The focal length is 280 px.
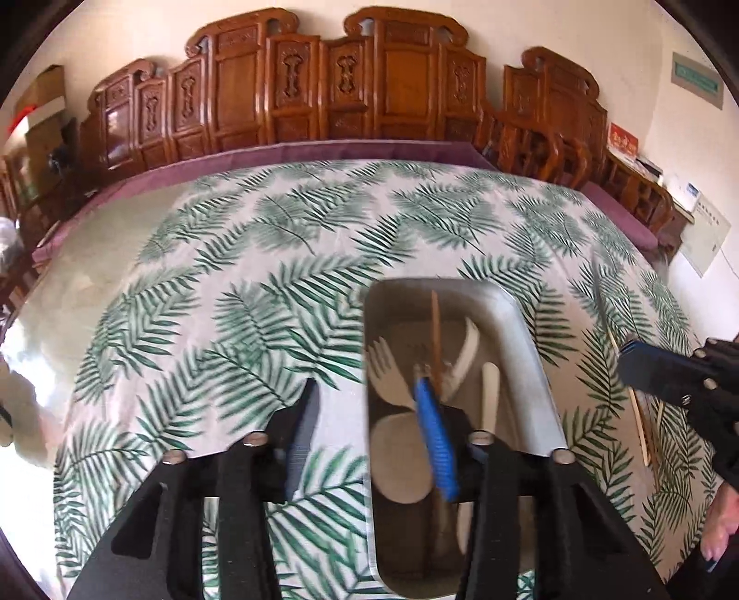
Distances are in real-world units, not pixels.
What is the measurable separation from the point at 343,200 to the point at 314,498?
1.248 ft

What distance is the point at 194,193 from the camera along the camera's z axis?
1.436 ft

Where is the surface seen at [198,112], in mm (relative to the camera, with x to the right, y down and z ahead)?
(-748, -883, 839)

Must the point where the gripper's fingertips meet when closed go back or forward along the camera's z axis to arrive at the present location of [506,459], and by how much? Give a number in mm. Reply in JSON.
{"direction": "back", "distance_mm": 62}

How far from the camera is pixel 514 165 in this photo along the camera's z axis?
2.601ft

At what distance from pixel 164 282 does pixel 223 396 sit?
0.616 feet

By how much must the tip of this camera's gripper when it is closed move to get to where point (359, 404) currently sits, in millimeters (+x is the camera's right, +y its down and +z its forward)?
(-7, 33, 74)

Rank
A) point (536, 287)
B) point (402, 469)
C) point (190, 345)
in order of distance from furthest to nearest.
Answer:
point (536, 287)
point (190, 345)
point (402, 469)

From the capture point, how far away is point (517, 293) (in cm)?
28.7

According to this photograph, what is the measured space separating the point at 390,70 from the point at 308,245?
1.051m

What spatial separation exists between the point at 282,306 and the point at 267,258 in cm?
8.1

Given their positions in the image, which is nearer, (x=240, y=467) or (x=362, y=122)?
(x=240, y=467)

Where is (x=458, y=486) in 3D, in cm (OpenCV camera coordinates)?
(2.5, 4.8, 6.6)

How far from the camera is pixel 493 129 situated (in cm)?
88.2

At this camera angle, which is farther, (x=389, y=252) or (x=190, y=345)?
(x=389, y=252)

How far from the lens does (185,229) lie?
0.356 meters

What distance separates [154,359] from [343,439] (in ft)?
0.639

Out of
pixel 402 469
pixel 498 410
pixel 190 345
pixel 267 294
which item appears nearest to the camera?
pixel 402 469

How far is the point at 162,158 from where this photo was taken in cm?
92.2

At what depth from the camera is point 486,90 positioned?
877 mm

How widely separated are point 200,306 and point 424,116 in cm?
115.0

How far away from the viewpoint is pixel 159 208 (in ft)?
1.346

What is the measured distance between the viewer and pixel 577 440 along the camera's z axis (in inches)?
7.05

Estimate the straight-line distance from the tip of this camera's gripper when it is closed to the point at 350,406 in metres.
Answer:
0.081

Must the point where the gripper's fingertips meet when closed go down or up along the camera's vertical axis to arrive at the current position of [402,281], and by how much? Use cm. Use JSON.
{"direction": "up", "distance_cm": 6.0}

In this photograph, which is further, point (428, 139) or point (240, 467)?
point (428, 139)

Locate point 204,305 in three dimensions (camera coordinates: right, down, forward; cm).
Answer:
(-17.0, -0.9, 25.9)
